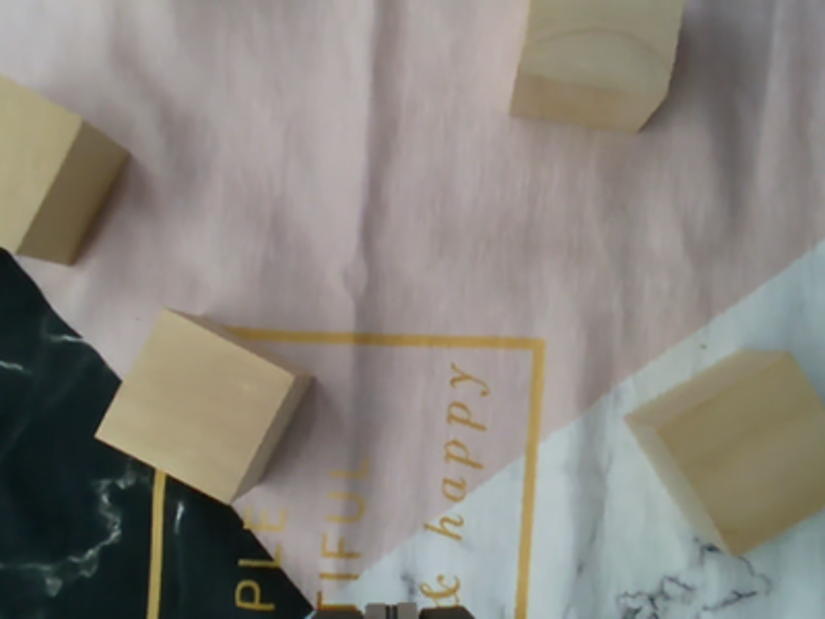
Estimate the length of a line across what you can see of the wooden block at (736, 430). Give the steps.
Physical size: about 7.0 cm
Edge pixels: (703, 373), (791, 524)
Size in the image = sqrt((791 - 703)^2 + (524 - 373)^2) = 175 px
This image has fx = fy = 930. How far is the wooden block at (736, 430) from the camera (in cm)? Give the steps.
Depth = focal length * physical size / size in the image = 930 * 7.0 / 175 = 37.2 cm
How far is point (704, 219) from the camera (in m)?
0.420
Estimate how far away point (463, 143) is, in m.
0.424
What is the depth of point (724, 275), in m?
0.419
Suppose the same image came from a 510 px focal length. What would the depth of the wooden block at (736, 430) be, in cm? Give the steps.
Depth = focal length * physical size / size in the image = 510 * 7.0 / 175 = 20.4 cm
